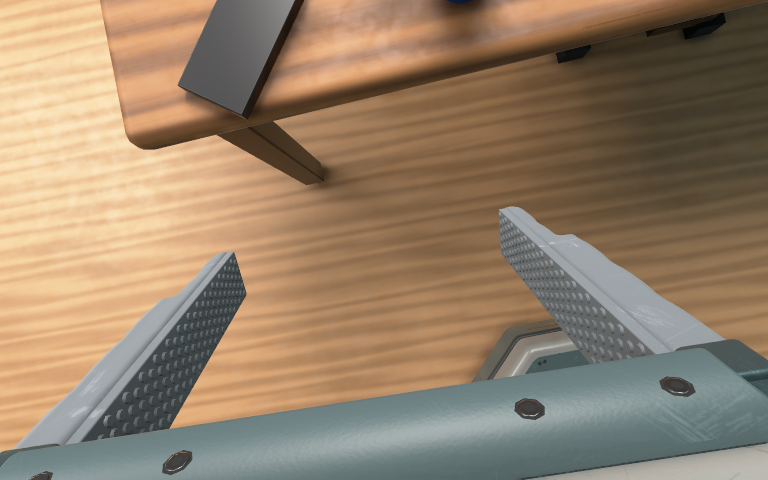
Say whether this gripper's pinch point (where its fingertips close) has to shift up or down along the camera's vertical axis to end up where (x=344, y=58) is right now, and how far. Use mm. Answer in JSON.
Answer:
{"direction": "up", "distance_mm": 226}

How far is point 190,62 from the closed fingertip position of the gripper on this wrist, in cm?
43.2

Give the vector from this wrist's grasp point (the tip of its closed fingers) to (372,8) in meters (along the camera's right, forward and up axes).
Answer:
(-0.007, 0.301, 0.286)

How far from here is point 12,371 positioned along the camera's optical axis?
4.362 feet

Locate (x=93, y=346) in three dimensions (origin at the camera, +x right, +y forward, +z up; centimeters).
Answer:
(-90.4, 131.0, -33.1)

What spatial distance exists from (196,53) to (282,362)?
965 mm

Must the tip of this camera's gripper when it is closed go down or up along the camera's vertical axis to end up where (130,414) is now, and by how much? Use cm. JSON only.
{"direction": "down", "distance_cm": 4.0}

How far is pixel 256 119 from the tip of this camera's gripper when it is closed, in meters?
0.40

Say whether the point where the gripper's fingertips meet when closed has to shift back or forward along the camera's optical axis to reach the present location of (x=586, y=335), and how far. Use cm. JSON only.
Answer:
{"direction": "back", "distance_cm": 8.3}

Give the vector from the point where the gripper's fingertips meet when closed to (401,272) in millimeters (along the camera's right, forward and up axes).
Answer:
(59, 1032, -89)

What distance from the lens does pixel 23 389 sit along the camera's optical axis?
1326 mm

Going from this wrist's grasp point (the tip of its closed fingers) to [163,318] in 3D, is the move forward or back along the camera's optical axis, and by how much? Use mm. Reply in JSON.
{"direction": "back", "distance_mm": 64}

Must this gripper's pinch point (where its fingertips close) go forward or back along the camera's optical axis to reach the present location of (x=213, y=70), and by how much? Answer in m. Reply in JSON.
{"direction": "forward", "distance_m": 0.294}

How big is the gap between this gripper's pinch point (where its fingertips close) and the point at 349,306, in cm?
106.4

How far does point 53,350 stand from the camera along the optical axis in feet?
4.33

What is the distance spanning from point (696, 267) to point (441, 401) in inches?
55.17

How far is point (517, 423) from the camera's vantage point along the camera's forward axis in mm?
66

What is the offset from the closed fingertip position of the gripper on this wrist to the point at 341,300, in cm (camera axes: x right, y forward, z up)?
(-11.9, 104.4, -17.4)

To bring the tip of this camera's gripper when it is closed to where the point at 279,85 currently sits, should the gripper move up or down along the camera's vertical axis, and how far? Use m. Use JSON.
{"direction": "up", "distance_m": 0.196}

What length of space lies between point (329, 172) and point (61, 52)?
0.95 meters
